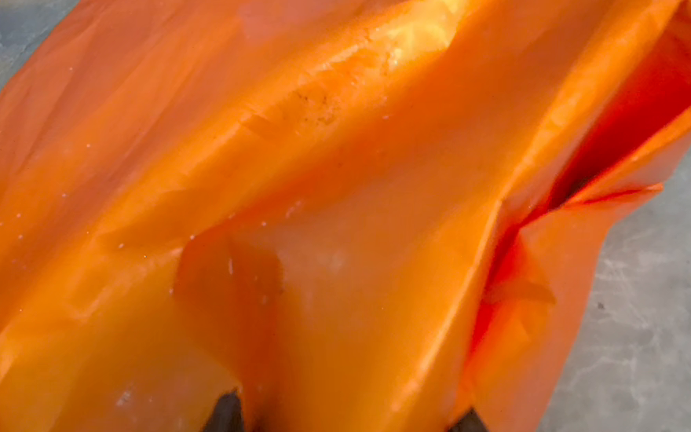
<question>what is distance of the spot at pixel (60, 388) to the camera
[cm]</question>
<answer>11.6 centimeters</answer>
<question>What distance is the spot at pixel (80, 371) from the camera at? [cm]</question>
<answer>11.6 centimeters</answer>
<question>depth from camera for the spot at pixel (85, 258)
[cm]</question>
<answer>12.0 centimeters</answer>
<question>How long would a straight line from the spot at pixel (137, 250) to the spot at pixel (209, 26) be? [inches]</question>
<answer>2.8 inches</answer>
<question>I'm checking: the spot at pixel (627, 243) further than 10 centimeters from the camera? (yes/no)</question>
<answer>Yes</answer>
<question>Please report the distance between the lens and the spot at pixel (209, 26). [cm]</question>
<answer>15.7 centimeters</answer>
